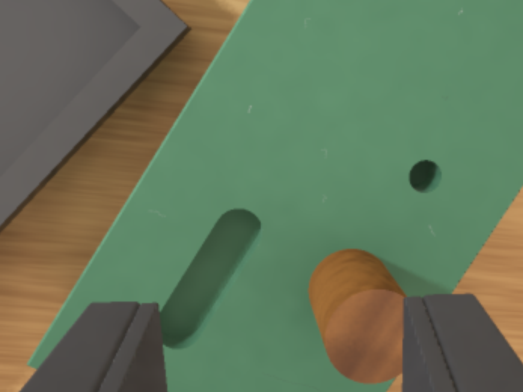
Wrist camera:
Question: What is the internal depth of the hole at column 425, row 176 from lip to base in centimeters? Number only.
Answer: 0.8

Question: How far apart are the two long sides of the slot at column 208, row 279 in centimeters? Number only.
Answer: 1.0

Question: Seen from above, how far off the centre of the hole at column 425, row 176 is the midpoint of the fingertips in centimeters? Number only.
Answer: 3.9

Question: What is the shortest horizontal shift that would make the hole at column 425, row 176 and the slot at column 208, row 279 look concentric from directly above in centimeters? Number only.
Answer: 5.2

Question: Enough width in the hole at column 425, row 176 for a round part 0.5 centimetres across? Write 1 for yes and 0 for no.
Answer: 1

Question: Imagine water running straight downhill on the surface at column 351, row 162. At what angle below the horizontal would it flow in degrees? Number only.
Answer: 0

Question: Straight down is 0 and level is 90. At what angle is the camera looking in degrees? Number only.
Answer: 14

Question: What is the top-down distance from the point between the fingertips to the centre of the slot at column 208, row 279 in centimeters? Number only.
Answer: 1.3

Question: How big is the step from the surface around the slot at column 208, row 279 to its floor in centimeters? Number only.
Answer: 0.6

